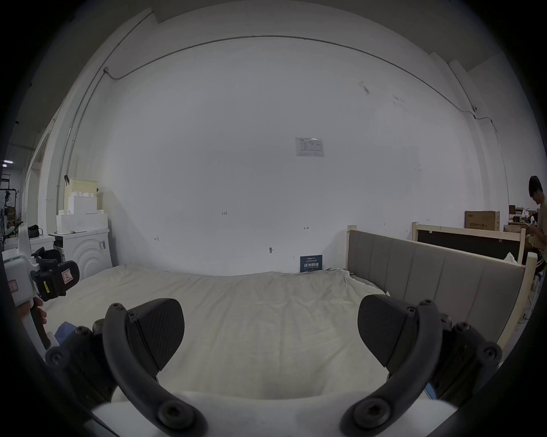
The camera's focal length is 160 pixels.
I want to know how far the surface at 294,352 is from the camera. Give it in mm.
Close to 396 mm.
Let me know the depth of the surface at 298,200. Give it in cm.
I'd estimate 118.9 cm.
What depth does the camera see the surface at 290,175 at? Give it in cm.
118.1 cm, roughly.
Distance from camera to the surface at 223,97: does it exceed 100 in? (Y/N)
N
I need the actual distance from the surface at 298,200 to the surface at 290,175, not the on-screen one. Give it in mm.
Around 193 mm.
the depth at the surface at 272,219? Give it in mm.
The depth is 1184 mm.
